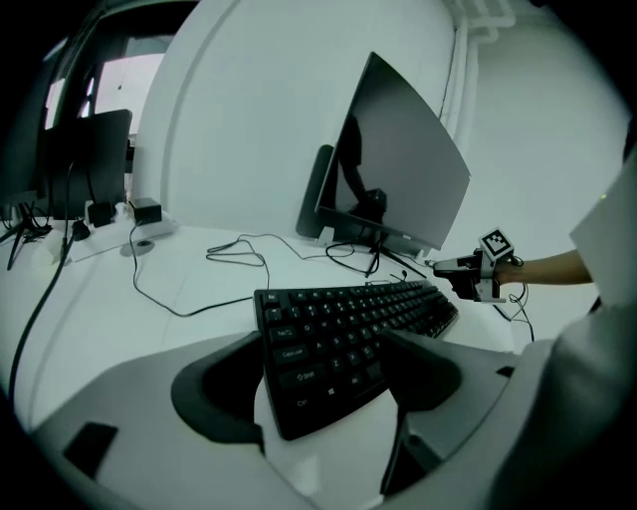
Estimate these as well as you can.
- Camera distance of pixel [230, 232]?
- 33.7 centimetres
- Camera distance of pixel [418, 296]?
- 21.2 centimetres
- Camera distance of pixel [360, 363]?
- 11.6 centimetres
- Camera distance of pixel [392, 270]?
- 44.2 centimetres
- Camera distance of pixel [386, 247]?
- 57.4 centimetres
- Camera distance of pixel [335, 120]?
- 34.1 centimetres
